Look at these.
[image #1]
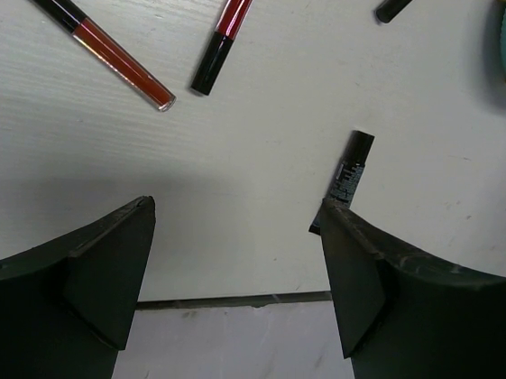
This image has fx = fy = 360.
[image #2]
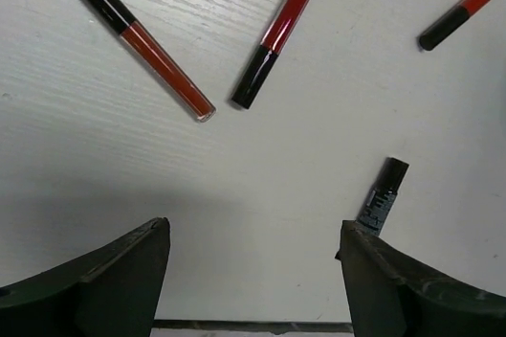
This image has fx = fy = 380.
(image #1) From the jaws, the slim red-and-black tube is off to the right as seen in the photo.
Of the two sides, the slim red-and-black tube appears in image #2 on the right.
